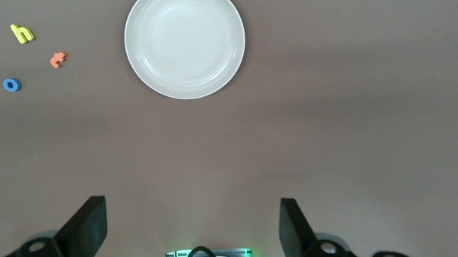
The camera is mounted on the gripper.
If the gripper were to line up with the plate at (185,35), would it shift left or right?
left
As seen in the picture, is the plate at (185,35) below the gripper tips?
no
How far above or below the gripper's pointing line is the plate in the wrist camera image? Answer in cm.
12.5 up
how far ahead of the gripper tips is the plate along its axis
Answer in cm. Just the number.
35.6
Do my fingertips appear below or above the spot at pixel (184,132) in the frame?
below
